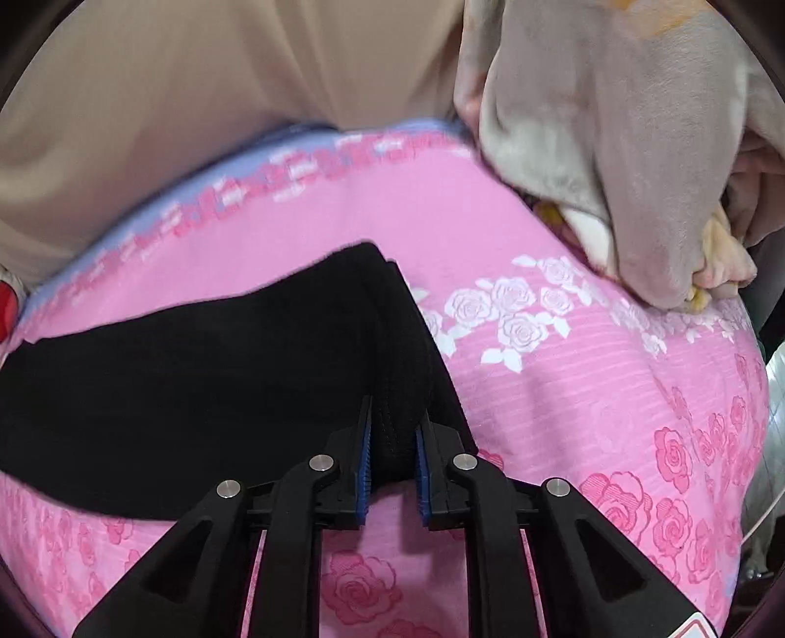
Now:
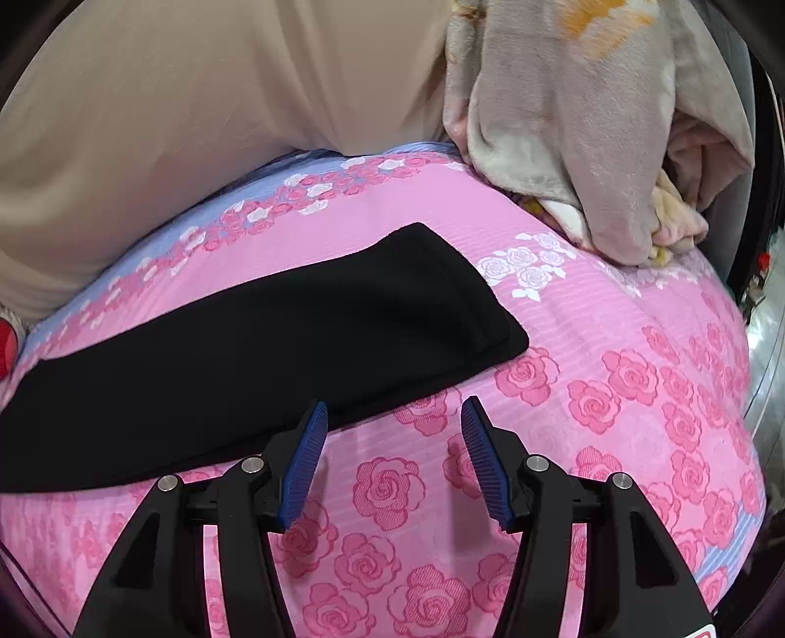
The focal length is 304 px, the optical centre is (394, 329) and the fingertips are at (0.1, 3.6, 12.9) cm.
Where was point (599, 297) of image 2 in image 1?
[607, 377]
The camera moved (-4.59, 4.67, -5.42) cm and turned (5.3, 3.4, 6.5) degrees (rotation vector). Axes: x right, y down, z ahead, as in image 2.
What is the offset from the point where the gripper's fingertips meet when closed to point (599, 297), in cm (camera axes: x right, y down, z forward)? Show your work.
In image 1: (607, 377)
Lens distortion: too large to triangulate
Depth by eye ≈ 18.4 cm
Right of the camera ≈ 15.0 cm
Down from the camera ≈ -2.4 cm
Offset = (right, down, depth) − fingertips = (15.0, -2.4, 18.4) − (0.1, 3.6, 12.9) = (14.9, -6.0, 5.5) cm
Between the fingers? no
